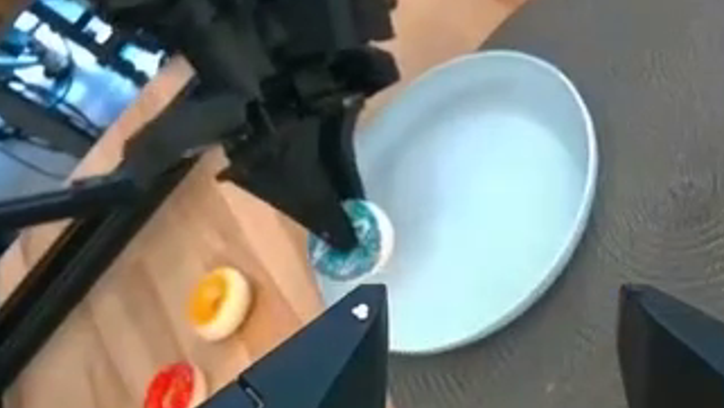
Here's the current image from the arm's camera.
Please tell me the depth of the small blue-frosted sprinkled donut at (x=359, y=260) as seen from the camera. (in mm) 399
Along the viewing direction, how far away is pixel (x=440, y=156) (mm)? 448
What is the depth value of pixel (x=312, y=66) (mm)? 384
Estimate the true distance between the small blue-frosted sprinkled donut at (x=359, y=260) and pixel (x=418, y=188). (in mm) 74
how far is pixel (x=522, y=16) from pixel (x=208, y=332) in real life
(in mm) 295
